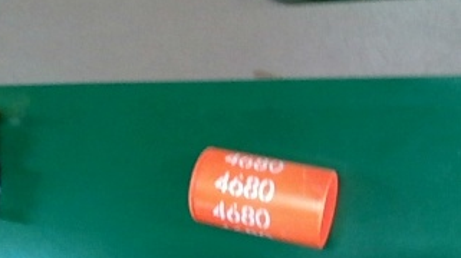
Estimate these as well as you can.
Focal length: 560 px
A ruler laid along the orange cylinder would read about 85 mm.
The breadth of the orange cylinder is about 46 mm.
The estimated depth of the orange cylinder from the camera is 320 mm.
